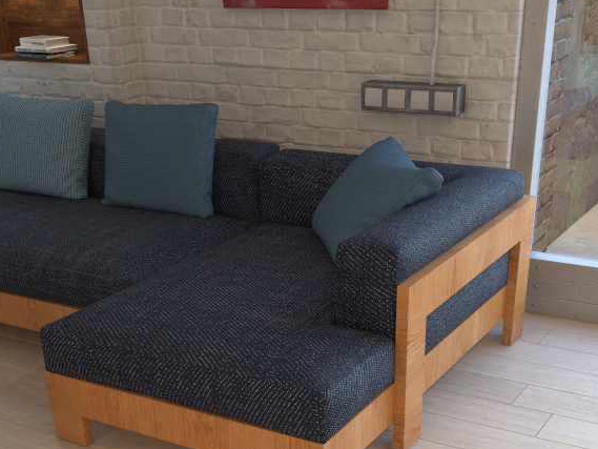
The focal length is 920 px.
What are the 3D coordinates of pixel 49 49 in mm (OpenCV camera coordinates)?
(-1124, -758, 4459)

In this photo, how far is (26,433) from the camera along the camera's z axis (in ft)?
9.56

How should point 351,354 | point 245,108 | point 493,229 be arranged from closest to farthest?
point 351,354 → point 493,229 → point 245,108

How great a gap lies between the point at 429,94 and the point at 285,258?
3.06 feet

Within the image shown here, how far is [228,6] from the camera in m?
4.11

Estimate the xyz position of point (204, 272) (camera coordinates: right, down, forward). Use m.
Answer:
(-0.31, 0.16, 3.07)

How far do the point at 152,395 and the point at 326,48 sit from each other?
6.09 feet

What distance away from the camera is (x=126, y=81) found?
4.41 m

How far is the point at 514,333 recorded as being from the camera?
11.4 feet

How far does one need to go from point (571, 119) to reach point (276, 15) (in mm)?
1256

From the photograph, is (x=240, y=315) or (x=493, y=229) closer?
(x=240, y=315)

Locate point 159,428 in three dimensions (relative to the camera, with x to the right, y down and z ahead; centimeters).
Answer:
(-41, 58, 262)

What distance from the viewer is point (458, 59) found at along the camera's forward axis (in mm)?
3682

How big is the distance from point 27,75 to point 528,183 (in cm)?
240

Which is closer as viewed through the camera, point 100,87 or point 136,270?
point 136,270

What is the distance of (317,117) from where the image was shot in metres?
4.05

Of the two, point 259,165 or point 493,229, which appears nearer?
point 493,229

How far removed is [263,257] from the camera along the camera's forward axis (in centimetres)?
321

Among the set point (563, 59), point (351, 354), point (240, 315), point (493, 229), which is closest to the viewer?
point (351, 354)

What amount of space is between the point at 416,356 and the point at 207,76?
204cm

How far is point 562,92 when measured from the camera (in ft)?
11.8

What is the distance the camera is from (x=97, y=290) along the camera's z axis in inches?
127

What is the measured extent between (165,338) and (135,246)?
2.69ft
